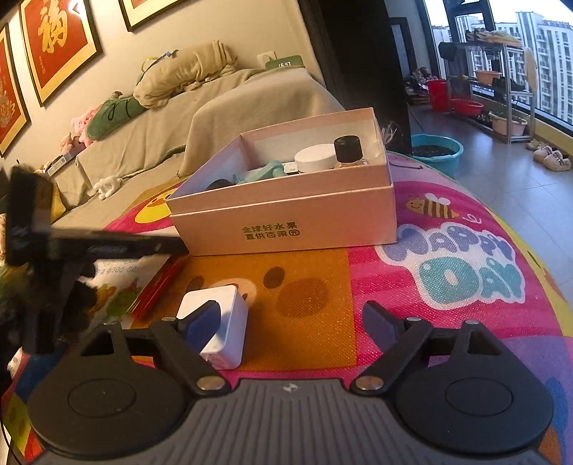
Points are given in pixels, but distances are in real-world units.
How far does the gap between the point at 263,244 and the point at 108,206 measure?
0.94 metres

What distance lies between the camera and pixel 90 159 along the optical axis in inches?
46.01

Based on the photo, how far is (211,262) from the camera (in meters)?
0.25

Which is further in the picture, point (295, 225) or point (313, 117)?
point (313, 117)

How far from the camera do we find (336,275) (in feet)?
0.64

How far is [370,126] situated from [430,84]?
2760 millimetres

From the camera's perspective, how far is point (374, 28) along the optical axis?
2.394 ft

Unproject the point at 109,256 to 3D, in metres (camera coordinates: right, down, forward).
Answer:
(-0.146, 0.018, 0.187)

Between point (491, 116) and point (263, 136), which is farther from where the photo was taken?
point (491, 116)

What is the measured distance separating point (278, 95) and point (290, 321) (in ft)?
1.38

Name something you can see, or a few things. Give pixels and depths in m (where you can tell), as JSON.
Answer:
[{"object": "covered sofa", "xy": [251, 103], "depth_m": 0.466}, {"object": "box", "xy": [287, 215], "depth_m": 0.209}, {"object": "black-capped amber bottle", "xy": [350, 150], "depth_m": 0.190}, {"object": "colourful mat", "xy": [449, 272], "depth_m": 0.165}, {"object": "white plug cube", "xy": [229, 315], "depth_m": 0.159}, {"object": "blue basin", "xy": [436, 150]}]

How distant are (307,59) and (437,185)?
0.68 metres

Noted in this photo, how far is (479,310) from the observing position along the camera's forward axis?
5.31 inches

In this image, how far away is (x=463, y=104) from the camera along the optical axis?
193.4 centimetres

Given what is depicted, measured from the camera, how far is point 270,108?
0.47m

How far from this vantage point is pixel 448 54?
5.789 feet

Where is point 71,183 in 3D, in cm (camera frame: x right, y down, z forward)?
(-132.1, -31.2, 123.9)

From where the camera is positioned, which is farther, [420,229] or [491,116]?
[491,116]
